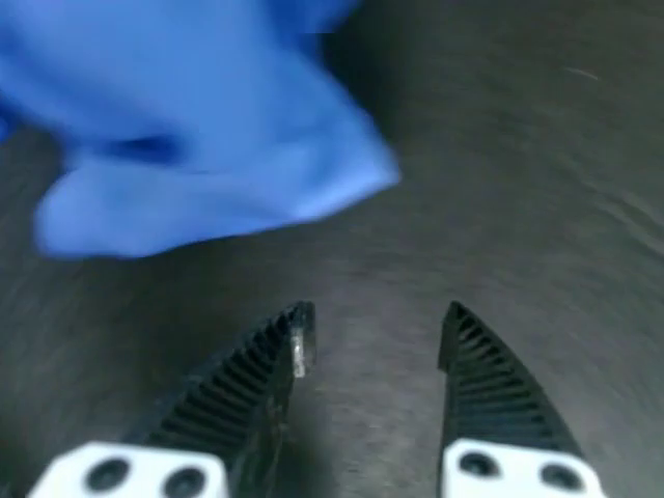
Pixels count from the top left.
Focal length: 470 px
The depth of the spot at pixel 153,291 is 20.5 cm.
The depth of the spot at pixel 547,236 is 19.6 cm.
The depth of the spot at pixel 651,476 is 21.2 cm.
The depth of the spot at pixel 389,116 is 19.0 cm.
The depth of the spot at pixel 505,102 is 18.9 cm.
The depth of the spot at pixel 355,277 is 20.0 cm.
